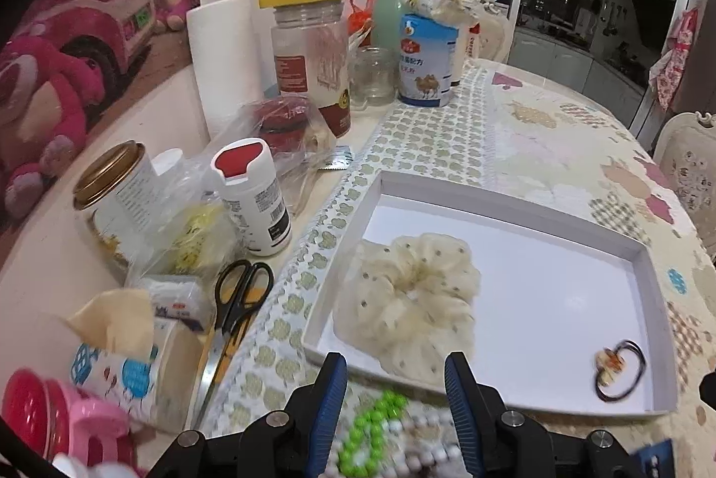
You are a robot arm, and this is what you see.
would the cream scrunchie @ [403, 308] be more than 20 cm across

no

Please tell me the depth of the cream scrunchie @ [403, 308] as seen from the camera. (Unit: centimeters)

22.6 cm

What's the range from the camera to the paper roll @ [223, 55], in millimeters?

238 mm

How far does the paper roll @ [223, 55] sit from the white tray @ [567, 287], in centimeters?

46.0 cm

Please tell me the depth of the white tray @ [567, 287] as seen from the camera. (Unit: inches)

11.0 in

